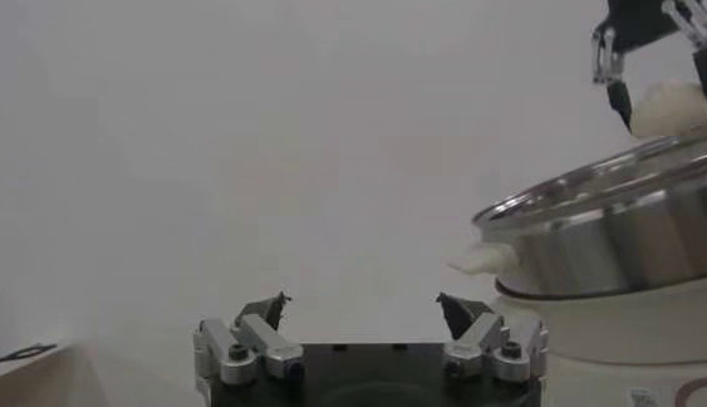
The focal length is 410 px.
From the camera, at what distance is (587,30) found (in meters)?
0.600

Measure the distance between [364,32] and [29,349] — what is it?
75.8cm

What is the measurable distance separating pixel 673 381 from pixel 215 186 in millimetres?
611

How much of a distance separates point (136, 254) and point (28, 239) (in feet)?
0.666

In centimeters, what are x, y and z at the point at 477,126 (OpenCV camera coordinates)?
(18.8, -11.7, 63.3)

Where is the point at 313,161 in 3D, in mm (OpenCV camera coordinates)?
(-65, -67, 659)

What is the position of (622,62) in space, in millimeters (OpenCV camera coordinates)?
(275, -144, 430)

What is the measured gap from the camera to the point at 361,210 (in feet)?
2.169

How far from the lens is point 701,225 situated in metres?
0.268

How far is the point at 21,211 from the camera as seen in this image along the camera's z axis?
2.293ft

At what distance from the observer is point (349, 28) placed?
2.084 feet

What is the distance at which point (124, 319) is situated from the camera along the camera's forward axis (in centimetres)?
70.7

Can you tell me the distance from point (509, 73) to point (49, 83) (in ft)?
2.440

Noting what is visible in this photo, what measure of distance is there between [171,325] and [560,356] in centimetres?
60.6

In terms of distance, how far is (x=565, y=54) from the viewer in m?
0.612

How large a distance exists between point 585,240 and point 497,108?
0.365 meters

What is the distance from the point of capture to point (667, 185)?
27.2 cm

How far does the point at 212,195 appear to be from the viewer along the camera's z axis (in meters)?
0.675
